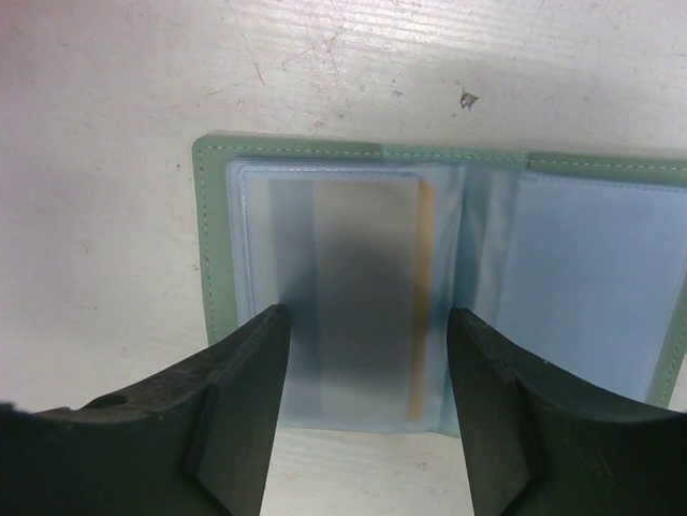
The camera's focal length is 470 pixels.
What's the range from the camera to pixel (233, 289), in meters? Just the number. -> 0.166
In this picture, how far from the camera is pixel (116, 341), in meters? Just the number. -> 0.183
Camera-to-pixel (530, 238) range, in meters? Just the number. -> 0.137
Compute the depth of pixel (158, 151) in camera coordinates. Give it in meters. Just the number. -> 0.154
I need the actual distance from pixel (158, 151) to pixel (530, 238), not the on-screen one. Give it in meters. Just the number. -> 0.121
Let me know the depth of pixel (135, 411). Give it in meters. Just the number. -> 0.067
